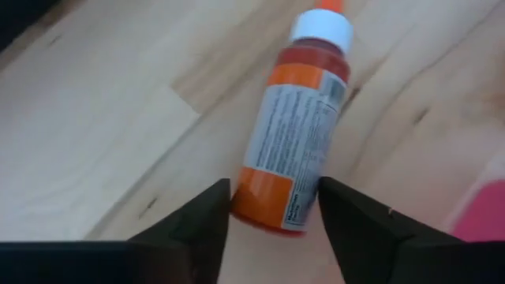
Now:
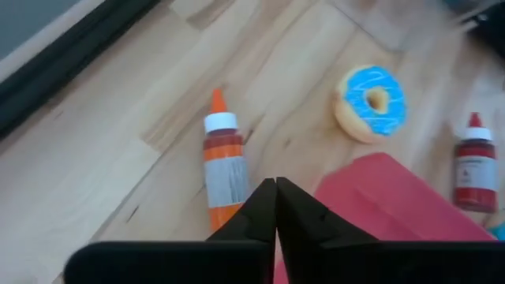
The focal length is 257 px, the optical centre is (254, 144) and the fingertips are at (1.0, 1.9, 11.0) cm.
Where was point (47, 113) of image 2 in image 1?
[39, 36]
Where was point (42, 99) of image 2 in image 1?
[35, 13]
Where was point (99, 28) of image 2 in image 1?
out of view
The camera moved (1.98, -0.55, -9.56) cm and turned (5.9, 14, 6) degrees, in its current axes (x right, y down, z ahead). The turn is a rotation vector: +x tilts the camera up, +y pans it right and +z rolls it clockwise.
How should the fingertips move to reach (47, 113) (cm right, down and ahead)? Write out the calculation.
Match in image 1: (39, 36)
Lens distortion: small
With the camera's turn undone = (39, 36) rotated by (-5.9, -14, -6) degrees = (-98, 71)
Parallax in x = -98 - 47 = -145 px
Pixels from centre = -98 - 254 = -352 px
Depth = (focal length · move right - pixels from centre · move ahead) / parallax = (257 · 1.98 - (-352) · (-9.56)) / (-145) = (508.86 - 3365.12) / (-145) = -2856.26 / (-145) = 19.7 cm
Right of the camera ≈ -16.1 cm
Down from the camera ≈ -2.4 cm
From the fingertips = (right, down, depth) - fingertips = (-16.1, -2.4, 19.7) - (1.0, 1.9, 11.0) = (-17.1, -4.3, 8.7) cm
Is that point where the fingertips would close? no
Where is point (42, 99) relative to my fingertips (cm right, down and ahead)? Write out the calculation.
Match in image 1: (35, 13)
Lens distortion: small
With the camera's turn undone = (35, 13) rotated by (-5.9, -14, -6) degrees = (-105, 44)
Parallax in x = -105 - 42 = -147 px
Pixels from centre = -105 - 254 = -359 px
Depth = (focal length · move right - pixels from centre · move ahead) / parallax = (257 · 1.98 - (-359) · (-9.56)) / (-147) = (508.86 - 3432.04) / (-147) = -2923.18 / (-147) = 19.9 cm
Right of the camera ≈ -16.7 cm
Down from the camera ≈ -3.6 cm
From the fingertips = (right, down, depth) - fingertips = (-16.7, -3.6, 19.9) - (1.0, 1.9, 11.0) = (-17.7, -5.5, 8.9) cm
Is that point where the fingertips would close? no
